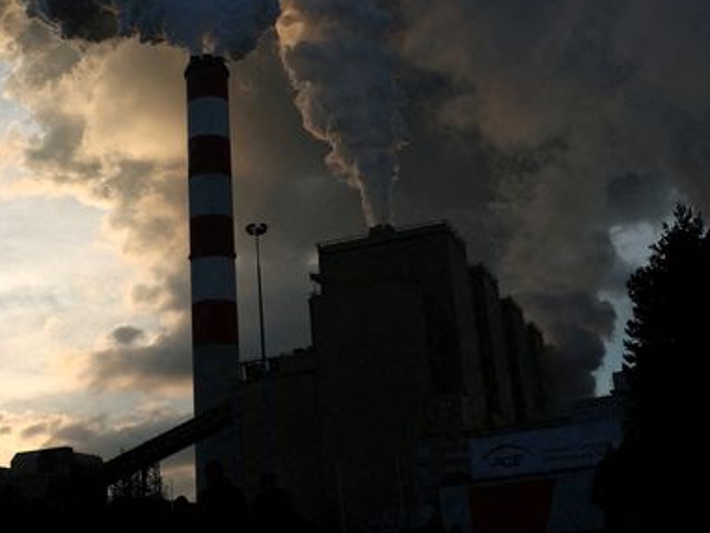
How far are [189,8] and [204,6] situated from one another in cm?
65

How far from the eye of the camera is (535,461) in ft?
127

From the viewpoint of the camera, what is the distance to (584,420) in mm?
40100

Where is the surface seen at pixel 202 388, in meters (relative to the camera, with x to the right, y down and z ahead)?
(-6.52, 5.15, 42.49)

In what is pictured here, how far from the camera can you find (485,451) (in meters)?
39.5

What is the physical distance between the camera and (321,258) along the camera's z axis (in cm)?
5210

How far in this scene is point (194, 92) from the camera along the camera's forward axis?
4124 cm

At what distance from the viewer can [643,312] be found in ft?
75.9

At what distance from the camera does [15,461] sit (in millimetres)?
47975

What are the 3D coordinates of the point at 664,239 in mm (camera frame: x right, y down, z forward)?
(7333, -656, 23525)

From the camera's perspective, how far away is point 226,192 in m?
40.9

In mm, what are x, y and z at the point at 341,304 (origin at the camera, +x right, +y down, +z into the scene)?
(-628, 1764, 46679)

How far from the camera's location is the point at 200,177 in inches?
1591
